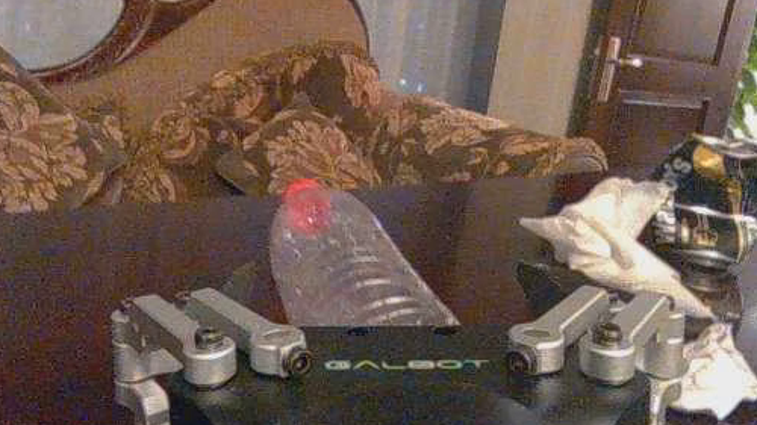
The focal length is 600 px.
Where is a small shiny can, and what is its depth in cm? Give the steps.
Pixel: (719, 212)
Edges: (703, 266), (722, 139)
Size in the image = sqrt((722 - 703)^2 + (266 - 139)^2) = 128 px
Actual size ≈ 10.4 cm
Depth = focal length * actual size / size in the image = 600 * 10.4 / 128 = 48.8 cm
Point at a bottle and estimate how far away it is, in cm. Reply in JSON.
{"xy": [342, 274], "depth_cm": 26.3}
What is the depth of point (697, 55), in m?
2.415
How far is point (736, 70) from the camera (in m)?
2.531
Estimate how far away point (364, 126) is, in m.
1.753
